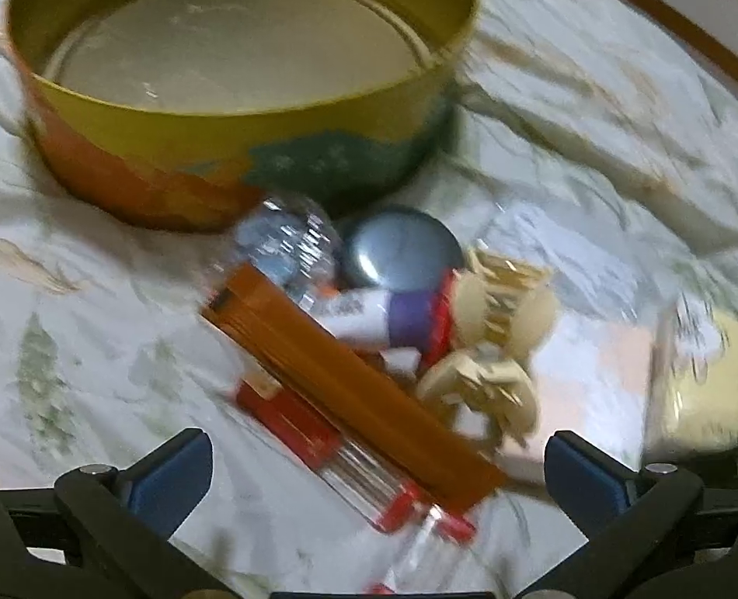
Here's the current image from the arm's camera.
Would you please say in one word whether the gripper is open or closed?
Open
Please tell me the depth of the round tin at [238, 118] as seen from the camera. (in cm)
In this image, the depth of the round tin at [238, 118] is roughly 21.4cm.
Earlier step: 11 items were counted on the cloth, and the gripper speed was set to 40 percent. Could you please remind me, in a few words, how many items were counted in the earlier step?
11 items
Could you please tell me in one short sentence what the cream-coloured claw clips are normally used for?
They are normally used for holding hair in place.
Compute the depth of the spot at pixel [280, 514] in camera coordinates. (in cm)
The range from the camera to the spot at pixel [280, 514] is 20.5cm.
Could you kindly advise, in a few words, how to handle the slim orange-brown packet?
Grip it gently across its narrow width.
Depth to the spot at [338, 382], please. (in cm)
The spot at [338, 382] has a depth from the camera of 20.3cm.
